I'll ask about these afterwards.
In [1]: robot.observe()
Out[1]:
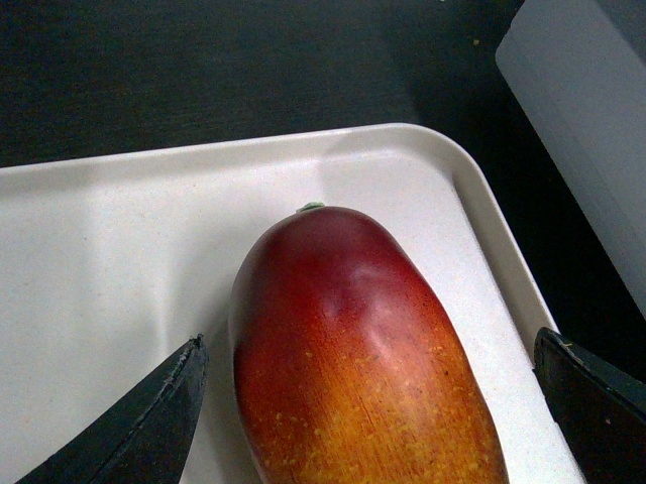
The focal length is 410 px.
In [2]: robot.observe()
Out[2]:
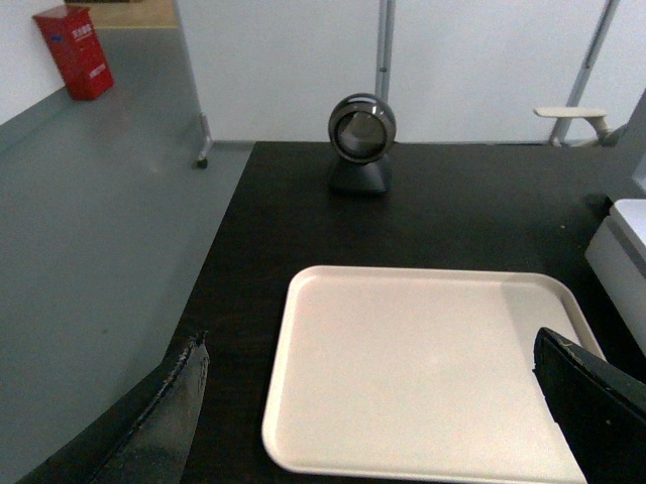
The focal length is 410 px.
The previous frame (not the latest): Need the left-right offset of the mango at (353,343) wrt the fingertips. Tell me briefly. Roughly 0.4 cm to the left for the mango at (353,343).
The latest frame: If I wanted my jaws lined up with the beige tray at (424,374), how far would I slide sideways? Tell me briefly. Roughly 7.8 cm to the right.
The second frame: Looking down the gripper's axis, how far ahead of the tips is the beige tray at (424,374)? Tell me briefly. Roughly 19.1 cm ahead of the tips.
